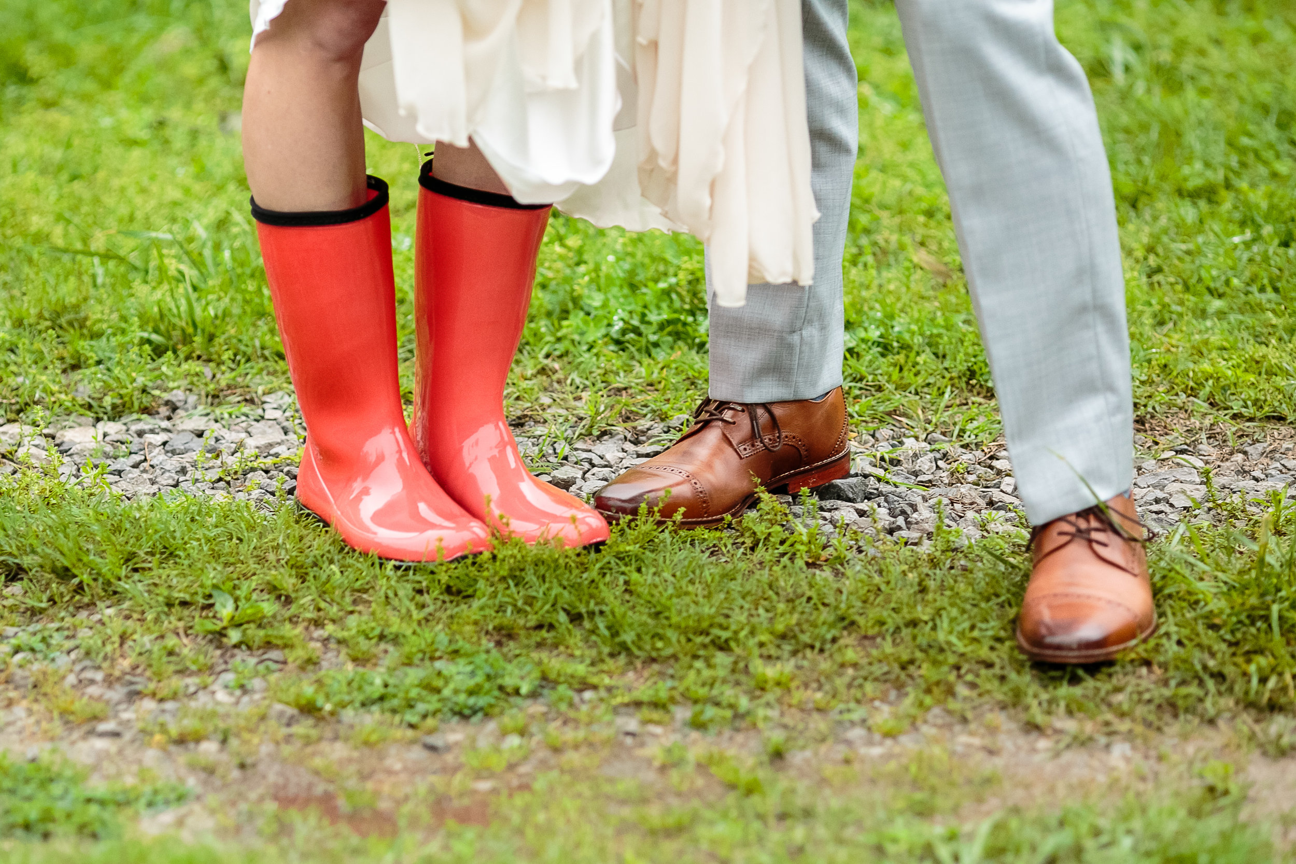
### Give me the width of the brown leather dress shoe seen at x=736, y=460, please.
0.09m

### I'm curious how long the red rain boot seen at x=354, y=385 is.
0.28m

### Checking: how far is the red rain boot seen at x=354, y=385 from my camera right now?
1.43m

### i need the depth for the shoe sole seen at x=775, y=486
1.57m

